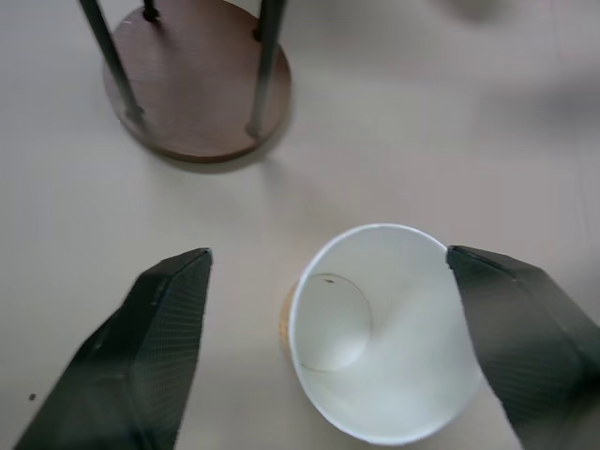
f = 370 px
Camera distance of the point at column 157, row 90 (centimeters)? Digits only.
20.5
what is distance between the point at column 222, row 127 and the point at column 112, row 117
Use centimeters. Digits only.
6.0
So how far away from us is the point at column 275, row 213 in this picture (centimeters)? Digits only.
21.4
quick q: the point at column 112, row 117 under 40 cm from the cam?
yes
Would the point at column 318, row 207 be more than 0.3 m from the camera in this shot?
no
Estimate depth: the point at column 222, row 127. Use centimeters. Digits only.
21.1
